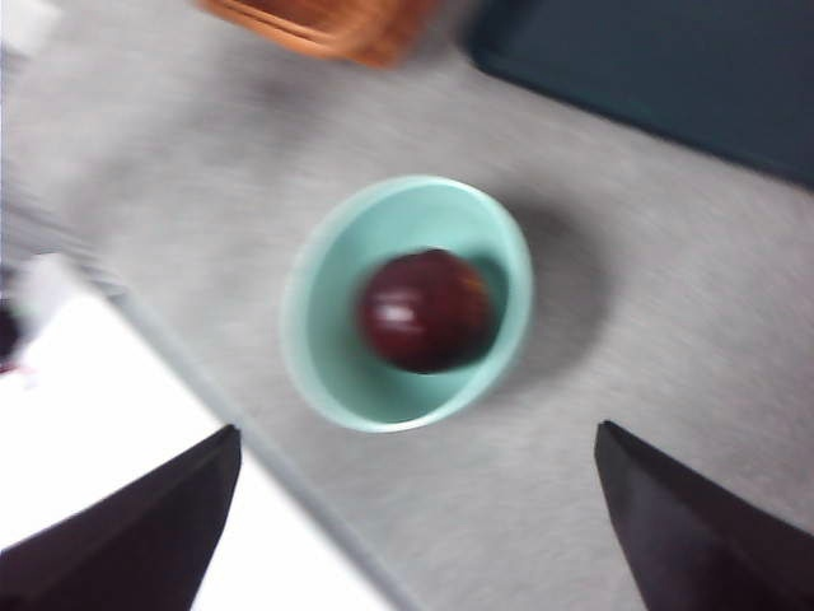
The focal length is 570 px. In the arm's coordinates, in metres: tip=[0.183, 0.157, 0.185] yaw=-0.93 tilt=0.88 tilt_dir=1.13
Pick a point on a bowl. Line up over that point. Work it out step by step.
Bowl: pixel (318, 344)
Where the gripper would land: (592, 488)
Offset right in the picture ≈ -0.113 m
Offset up in the picture ≈ 0.066 m
Picture right, in the arm's axes = (cos(yaw), sin(yaw)) = (cos(-0.93), sin(-0.93)) = (0.598, -0.802)
Picture up, in the arm's axes = (-sin(yaw), cos(yaw)) = (0.802, 0.598)
Move = offset right × picture right + offset up × picture up = -0.113 × (0.598, -0.802) + 0.066 × (0.802, 0.598) = (-0.015, 0.130) m
New position = tip + move = (0.183, 0.157) + (-0.015, 0.130) = (0.168, 0.287) m
Length of the move = √((-0.015)² + 0.130²) = 0.131 m
Lined up before the move (within 0.02 m)? 0.131 ≥ 0.02, so no
